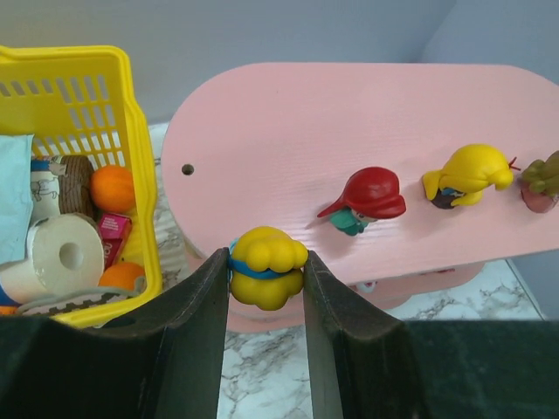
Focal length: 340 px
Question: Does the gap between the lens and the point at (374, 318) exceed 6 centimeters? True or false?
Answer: True

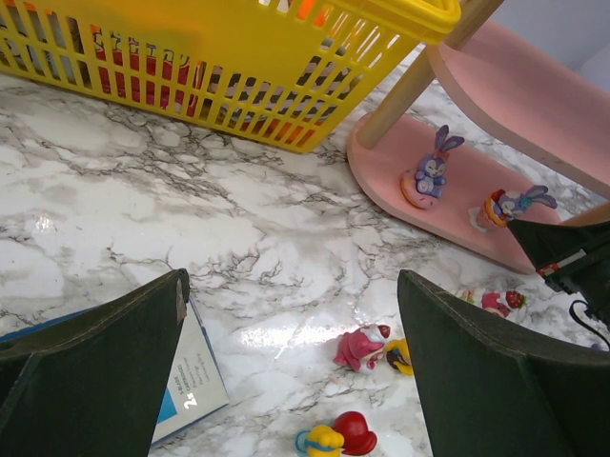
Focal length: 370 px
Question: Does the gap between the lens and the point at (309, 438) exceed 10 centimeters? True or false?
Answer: True

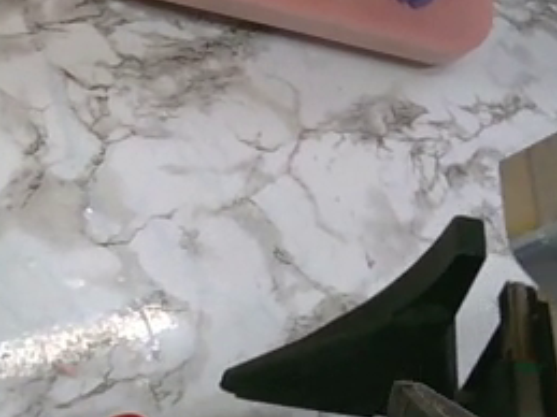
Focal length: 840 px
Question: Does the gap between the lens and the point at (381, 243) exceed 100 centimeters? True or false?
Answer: False

